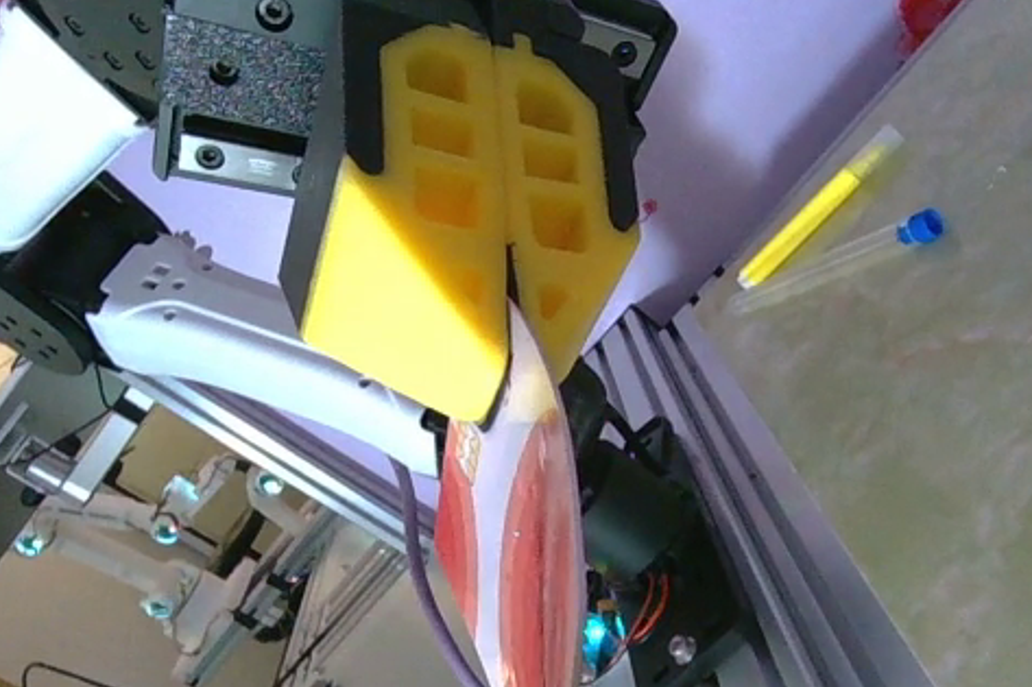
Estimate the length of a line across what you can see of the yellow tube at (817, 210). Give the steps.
Physical size ≈ 13.4 cm
Edge pixels: (742, 286), (896, 132)
Size in the image = √((896 − 742)² + (286 − 132)²) = 218 px
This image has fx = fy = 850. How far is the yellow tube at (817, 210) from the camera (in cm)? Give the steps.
Depth = focal length × physical size / size in the image = 850 × 13.4 / 218 = 52.2 cm
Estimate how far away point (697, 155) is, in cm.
70.3
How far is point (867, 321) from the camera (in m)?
0.45
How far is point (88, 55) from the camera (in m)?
0.27
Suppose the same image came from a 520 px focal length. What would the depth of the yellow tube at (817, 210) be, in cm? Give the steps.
Depth = focal length × physical size / size in the image = 520 × 13.4 / 218 = 32.0 cm
